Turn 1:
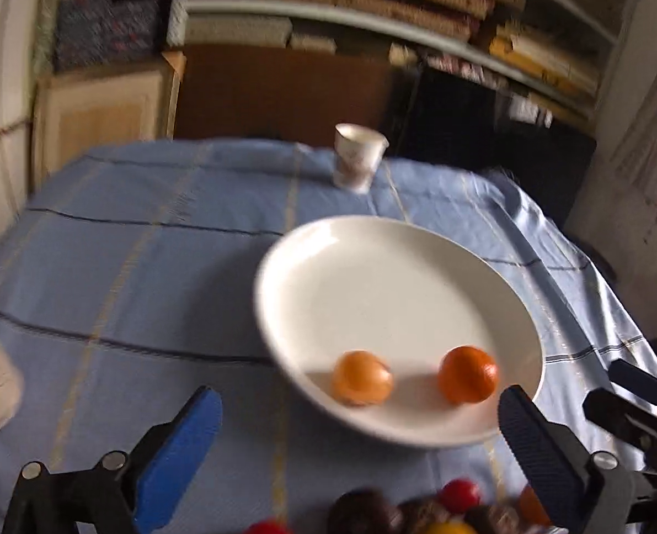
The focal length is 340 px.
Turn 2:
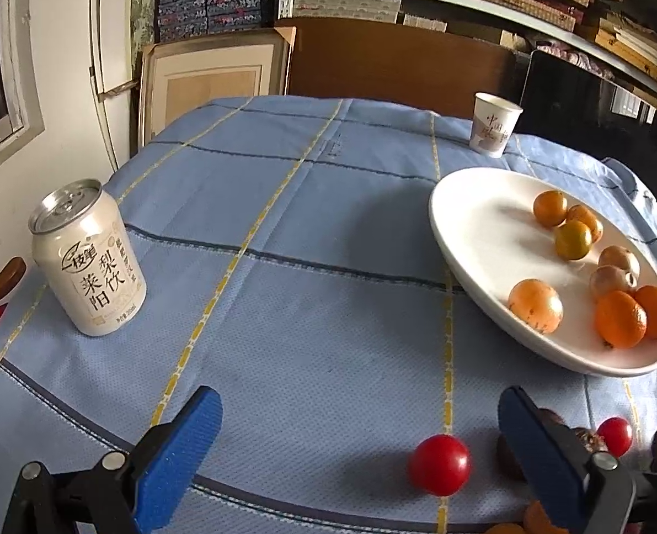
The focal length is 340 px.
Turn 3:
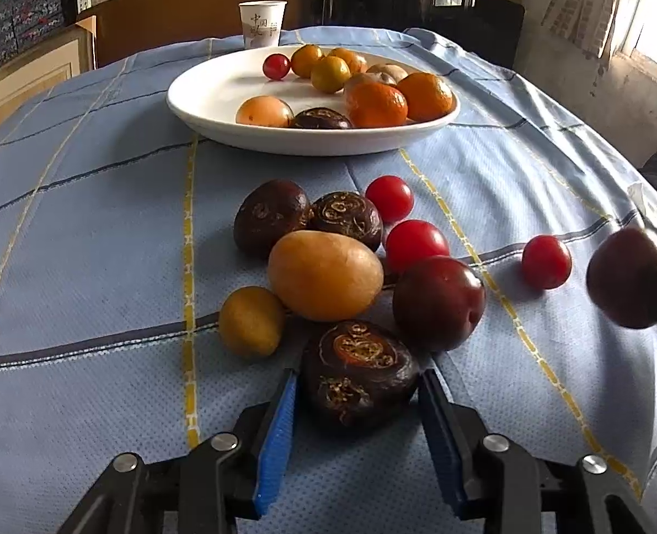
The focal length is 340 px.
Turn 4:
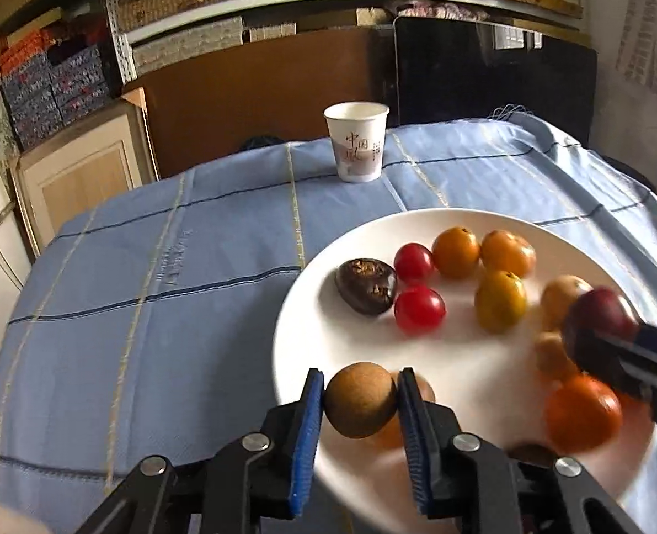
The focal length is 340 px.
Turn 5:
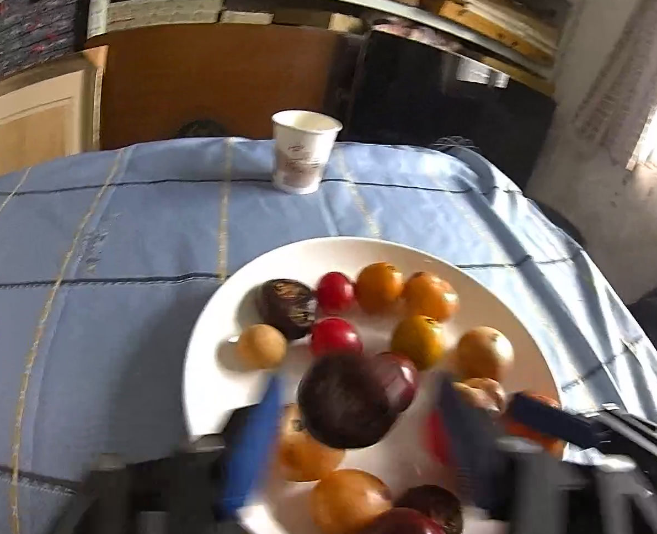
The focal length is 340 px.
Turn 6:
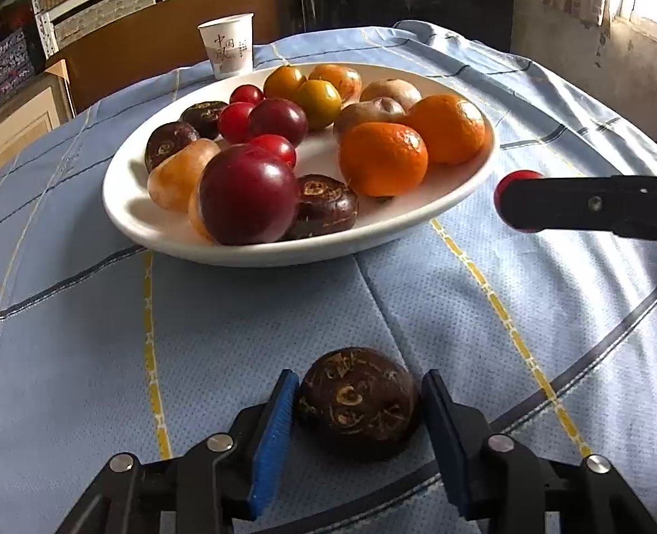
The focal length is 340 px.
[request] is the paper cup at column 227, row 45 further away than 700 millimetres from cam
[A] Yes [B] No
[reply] B
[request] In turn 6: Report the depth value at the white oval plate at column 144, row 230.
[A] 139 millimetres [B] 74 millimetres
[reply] A
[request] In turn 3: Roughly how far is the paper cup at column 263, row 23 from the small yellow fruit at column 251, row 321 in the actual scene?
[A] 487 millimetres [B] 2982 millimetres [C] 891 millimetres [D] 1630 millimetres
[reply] A
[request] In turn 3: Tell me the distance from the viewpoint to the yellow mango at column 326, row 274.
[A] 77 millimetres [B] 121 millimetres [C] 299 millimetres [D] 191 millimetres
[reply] B
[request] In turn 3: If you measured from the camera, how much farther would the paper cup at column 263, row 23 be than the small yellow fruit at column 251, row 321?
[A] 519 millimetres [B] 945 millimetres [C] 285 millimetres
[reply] C
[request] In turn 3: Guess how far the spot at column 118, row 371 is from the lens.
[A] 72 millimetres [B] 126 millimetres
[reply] B
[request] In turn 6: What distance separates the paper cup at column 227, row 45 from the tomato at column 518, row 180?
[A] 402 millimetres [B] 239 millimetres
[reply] A
